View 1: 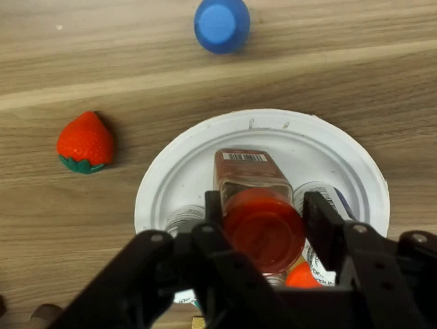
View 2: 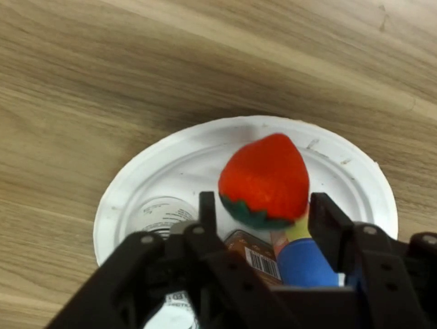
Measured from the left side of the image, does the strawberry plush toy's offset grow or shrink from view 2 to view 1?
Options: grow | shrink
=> shrink
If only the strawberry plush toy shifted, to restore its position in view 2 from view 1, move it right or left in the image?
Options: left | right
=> right
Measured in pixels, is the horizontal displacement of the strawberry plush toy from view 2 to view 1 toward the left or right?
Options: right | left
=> left
